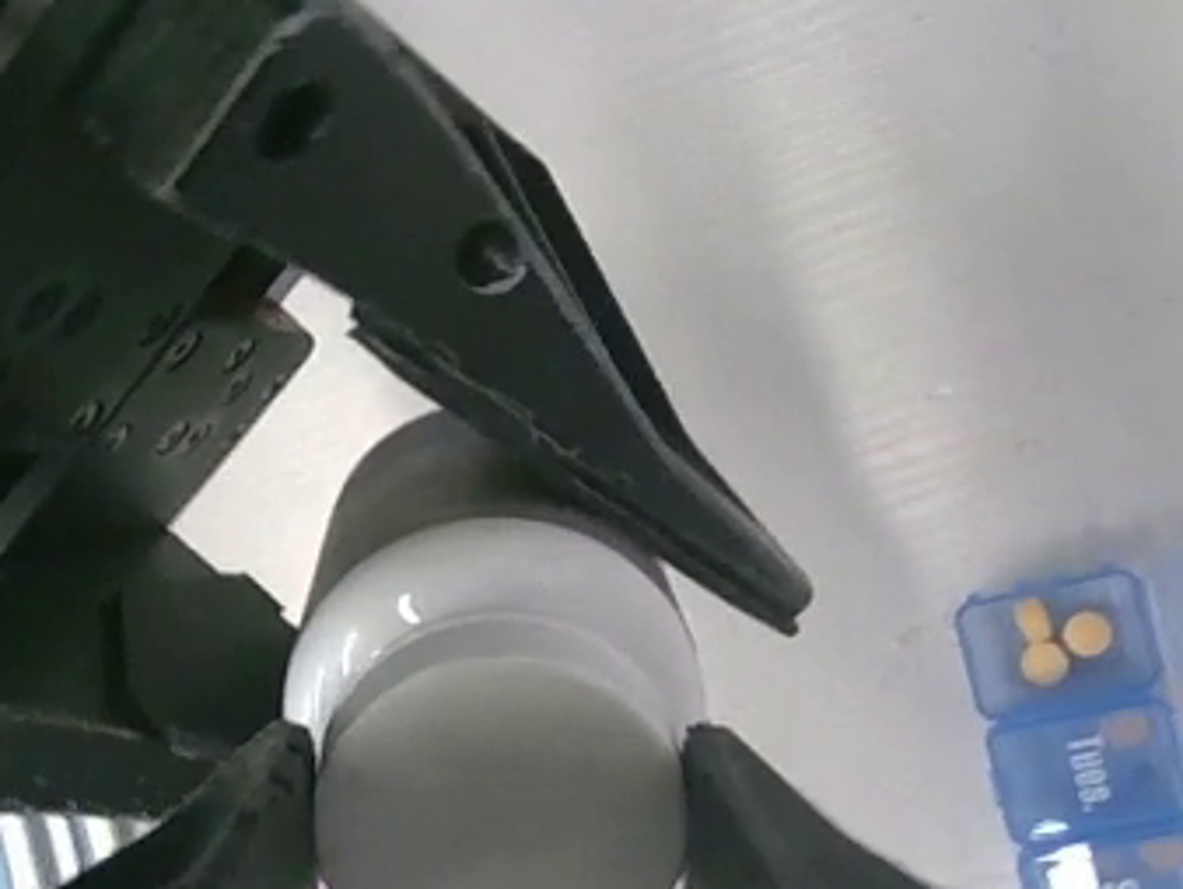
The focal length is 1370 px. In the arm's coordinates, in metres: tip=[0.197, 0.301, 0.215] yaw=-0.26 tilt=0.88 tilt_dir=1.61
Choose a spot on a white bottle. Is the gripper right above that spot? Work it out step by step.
White bottle: pixel (491, 684)
Going straight down, the gripper lands at: (503, 748)
Gap right in the picture: about 0.004 m
Gap up in the picture: about 0.009 m
Picture right, in the arm's axes = (cos(yaw), sin(yaw)) = (cos(-0.26), sin(-0.26)) = (0.966, -0.257)
Picture up, in the arm's axes = (-sin(yaw), cos(yaw)) = (0.257, 0.966)
Move = gap right * picture right + gap up * picture up = 0.004 * (0.966, -0.257) + 0.009 * (0.257, 0.966) = (0.006, 0.008) m
New position = tip + move = (0.197, 0.301) + (0.006, 0.008) = (0.203, 0.309) m
Length of the move = sqrt(0.006^2 + 0.008^2) = 0.010 m
Lined up (within 0.02 m)? 0.010 < 0.02, so yes
